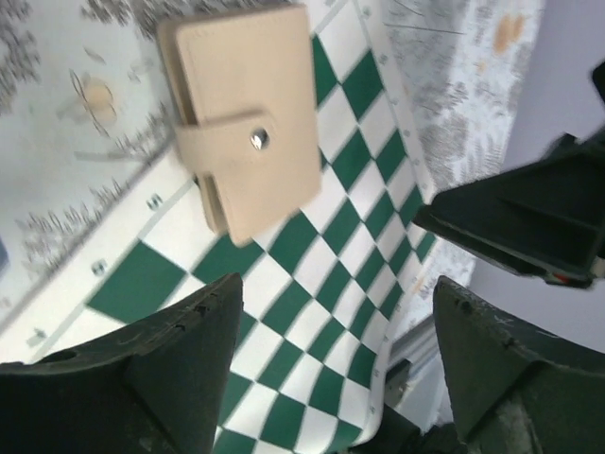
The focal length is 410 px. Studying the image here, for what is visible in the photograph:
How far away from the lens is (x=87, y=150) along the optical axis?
17.1cm

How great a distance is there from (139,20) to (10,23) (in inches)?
1.69

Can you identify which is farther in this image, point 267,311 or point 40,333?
point 267,311

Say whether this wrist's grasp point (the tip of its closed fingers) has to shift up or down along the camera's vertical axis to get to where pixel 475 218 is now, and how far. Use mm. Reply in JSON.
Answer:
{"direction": "up", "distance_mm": 25}

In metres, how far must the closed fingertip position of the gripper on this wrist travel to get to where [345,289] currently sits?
0.204

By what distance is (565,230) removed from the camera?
19.3 centimetres

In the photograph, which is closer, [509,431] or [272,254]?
[509,431]

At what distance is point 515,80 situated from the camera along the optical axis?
0.486 meters

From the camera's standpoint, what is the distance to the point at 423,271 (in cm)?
46.0

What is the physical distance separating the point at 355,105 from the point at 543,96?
0.384 meters

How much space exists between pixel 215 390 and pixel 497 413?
0.078 meters

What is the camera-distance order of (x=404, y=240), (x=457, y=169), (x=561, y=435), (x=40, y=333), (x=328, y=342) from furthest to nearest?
1. (x=457, y=169)
2. (x=404, y=240)
3. (x=328, y=342)
4. (x=40, y=333)
5. (x=561, y=435)

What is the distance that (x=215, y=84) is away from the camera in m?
0.179

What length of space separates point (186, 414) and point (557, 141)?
0.276m

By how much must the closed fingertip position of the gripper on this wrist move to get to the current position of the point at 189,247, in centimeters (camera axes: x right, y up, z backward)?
(-7.1, 1.0, -7.1)

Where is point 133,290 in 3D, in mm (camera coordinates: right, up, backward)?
(-81, -31, -204)

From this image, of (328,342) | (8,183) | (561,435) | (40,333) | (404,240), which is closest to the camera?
(561,435)

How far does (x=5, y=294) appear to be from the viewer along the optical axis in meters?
0.167

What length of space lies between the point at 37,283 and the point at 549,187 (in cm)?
23.9

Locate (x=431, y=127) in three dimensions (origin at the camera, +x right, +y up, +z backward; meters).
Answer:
(0.120, 0.092, -0.368)

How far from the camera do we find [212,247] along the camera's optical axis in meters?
0.230

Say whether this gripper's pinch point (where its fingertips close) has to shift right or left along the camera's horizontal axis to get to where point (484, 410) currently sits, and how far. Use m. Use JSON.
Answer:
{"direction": "right", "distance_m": 0.031}

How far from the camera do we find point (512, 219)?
20.2 centimetres

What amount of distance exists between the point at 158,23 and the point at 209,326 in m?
0.131

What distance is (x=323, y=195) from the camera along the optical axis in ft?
0.936

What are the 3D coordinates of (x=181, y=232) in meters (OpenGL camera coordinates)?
(-0.061, -0.003, -0.213)

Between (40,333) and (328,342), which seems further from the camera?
(328,342)
